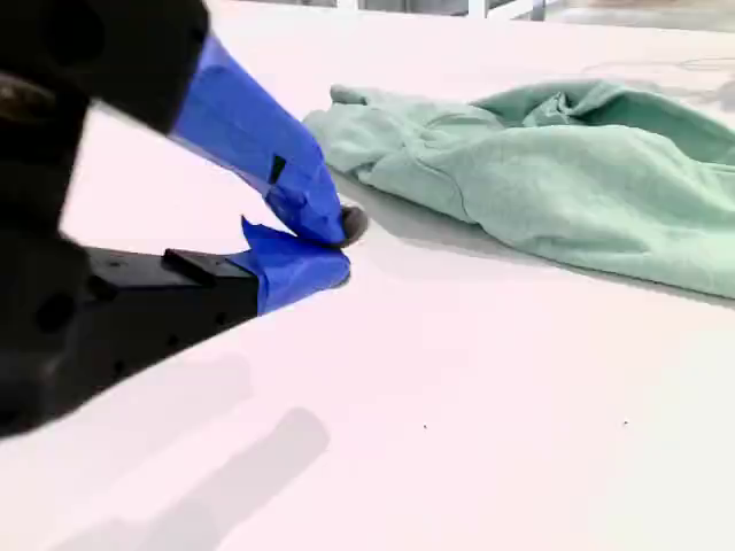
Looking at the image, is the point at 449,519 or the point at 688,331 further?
the point at 688,331

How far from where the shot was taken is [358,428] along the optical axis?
0.143 meters

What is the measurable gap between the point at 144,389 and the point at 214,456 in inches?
1.62

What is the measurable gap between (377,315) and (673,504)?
0.105 m

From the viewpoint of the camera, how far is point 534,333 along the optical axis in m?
0.172

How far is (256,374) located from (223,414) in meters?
0.018

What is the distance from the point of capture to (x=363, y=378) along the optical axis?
159mm

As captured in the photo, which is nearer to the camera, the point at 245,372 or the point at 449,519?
the point at 449,519

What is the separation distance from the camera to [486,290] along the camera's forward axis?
0.632 ft

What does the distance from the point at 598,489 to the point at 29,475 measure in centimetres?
14.9

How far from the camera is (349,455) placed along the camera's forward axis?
0.446ft

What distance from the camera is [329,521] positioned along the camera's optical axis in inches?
4.77

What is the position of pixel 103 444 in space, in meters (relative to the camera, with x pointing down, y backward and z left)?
(0.056, -0.145, 0.082)

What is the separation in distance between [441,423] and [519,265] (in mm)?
89

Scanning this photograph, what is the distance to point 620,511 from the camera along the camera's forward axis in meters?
0.119

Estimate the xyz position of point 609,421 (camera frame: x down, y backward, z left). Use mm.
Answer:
(48, -140, -60)

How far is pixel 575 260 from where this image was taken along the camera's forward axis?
201mm

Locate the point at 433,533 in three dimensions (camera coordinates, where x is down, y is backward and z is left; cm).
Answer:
(6.9, -11.8, -0.9)

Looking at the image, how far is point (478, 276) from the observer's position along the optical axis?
201 millimetres

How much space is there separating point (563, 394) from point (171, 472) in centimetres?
11.2
